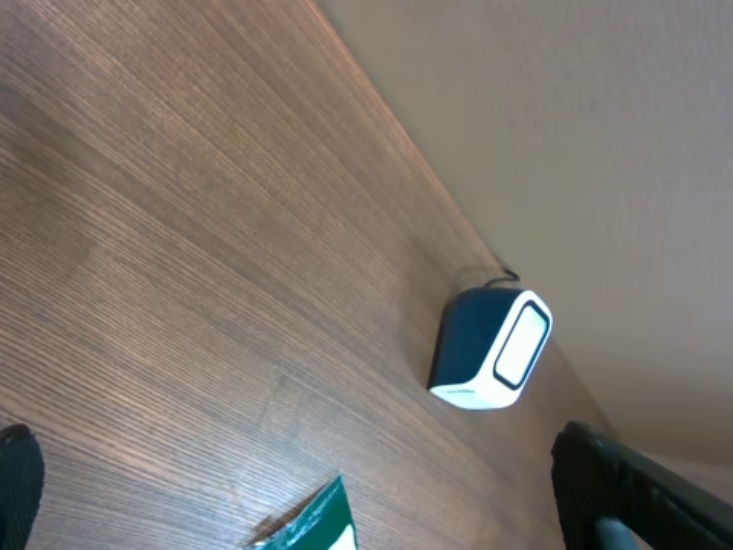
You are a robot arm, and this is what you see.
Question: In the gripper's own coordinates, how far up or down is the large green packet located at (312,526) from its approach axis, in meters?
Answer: The TCP, moving up or down in the end effector's frame to center on the large green packet located at (312,526), needs to go 0.26 m down.

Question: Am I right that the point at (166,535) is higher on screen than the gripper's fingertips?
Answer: No.

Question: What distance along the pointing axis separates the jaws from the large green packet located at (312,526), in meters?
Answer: About 0.18 m, forward only.

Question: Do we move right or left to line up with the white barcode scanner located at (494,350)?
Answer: My answer: right.

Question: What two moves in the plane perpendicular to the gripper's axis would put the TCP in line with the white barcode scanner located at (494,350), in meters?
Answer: Move 0.18 m to the right and 0.19 m down.

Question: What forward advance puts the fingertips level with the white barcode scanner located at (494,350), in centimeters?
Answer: Still 31 cm.

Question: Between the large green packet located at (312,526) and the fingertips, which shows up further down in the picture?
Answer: In the picture, the large green packet located at (312,526) appears further down.

